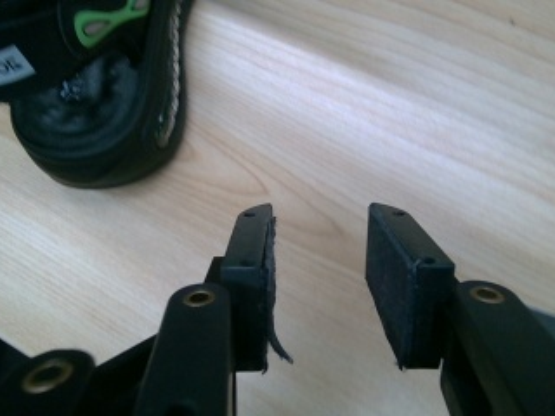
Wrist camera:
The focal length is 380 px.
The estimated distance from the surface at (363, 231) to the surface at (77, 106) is 5 inches.
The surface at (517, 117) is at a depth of 7 inches.
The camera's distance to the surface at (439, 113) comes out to 7 inches.
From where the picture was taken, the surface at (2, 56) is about 4 inches away.
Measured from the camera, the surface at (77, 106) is 6 inches away.
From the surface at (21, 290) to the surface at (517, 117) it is 10 inches.
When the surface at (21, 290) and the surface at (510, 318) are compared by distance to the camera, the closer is the surface at (510, 318).
